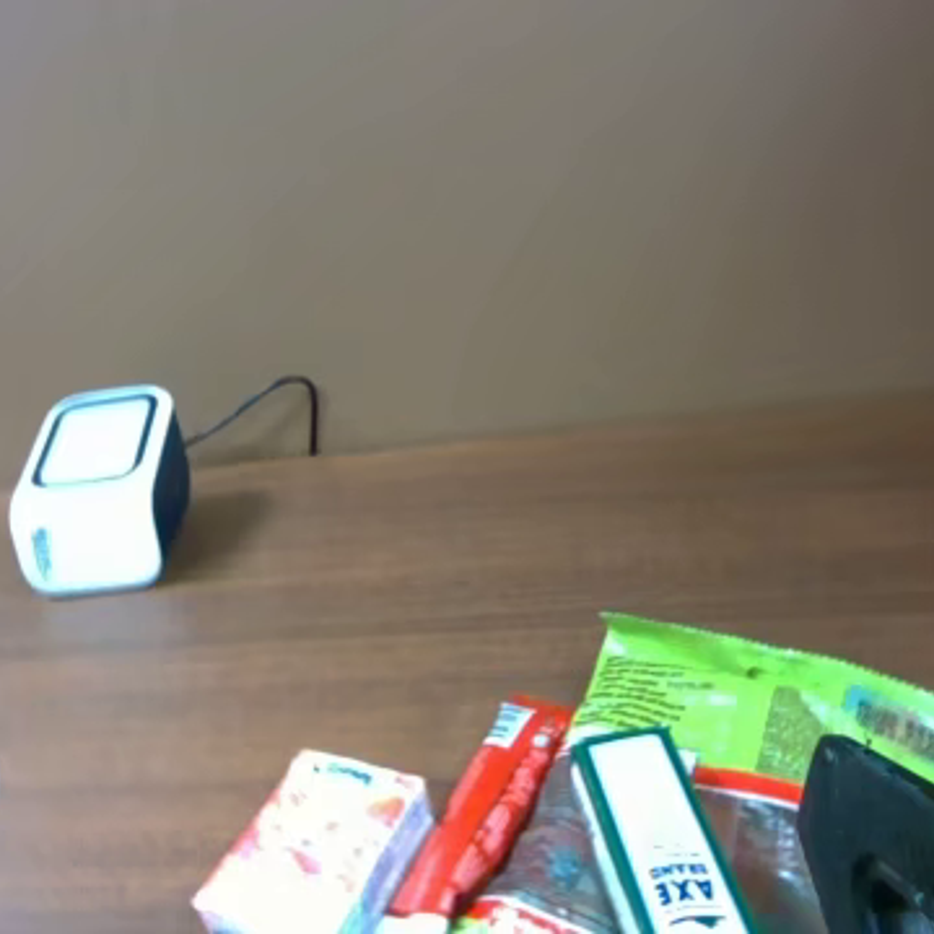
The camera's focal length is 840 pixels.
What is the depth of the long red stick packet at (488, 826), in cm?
28.8
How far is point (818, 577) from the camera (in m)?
0.417
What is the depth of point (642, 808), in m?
0.248
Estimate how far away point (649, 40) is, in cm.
50.9
